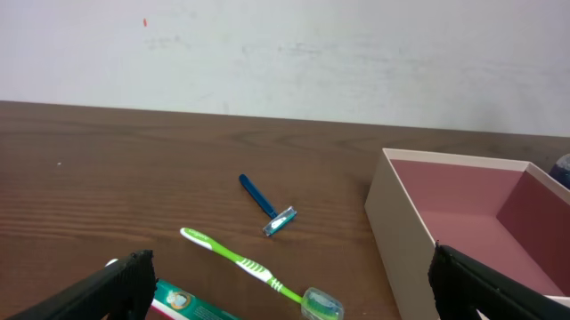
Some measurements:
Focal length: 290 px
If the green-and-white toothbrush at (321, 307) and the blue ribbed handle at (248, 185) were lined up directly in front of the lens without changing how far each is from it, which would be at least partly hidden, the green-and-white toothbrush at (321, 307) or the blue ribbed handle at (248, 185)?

the blue ribbed handle

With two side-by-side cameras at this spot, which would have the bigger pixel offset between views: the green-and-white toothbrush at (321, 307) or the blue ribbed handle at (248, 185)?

the green-and-white toothbrush

